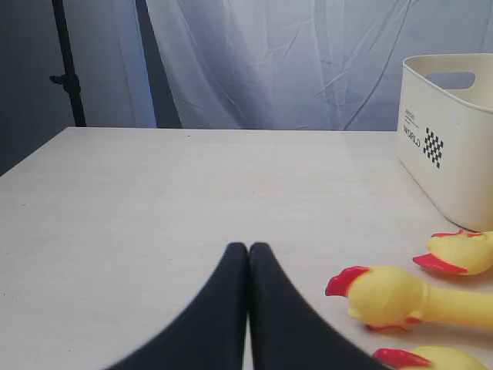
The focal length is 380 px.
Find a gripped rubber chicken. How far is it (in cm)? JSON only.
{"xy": [459, 253], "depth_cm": 34.9}
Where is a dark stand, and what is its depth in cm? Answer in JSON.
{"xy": [69, 80], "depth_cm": 77.0}
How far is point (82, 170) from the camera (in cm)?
58.7
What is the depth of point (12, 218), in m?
0.48
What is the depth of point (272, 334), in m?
0.07
